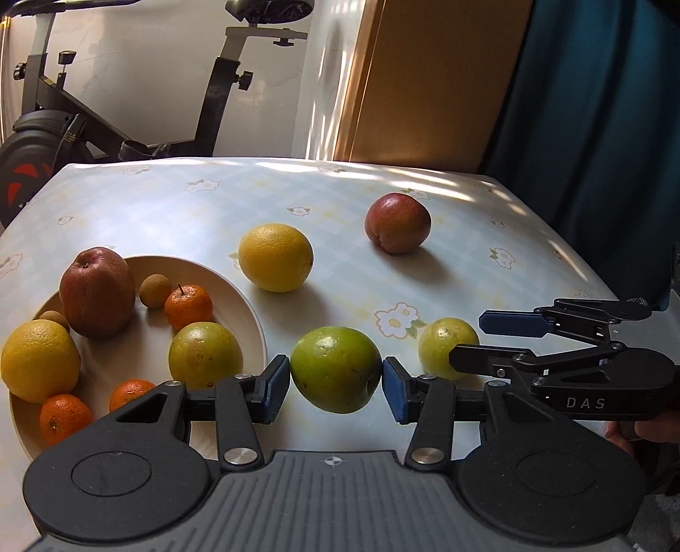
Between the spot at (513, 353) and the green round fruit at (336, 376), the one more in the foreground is the green round fruit at (336, 376).
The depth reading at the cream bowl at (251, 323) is 0.210 m.
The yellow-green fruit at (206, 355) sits 0.161 m from the camera.
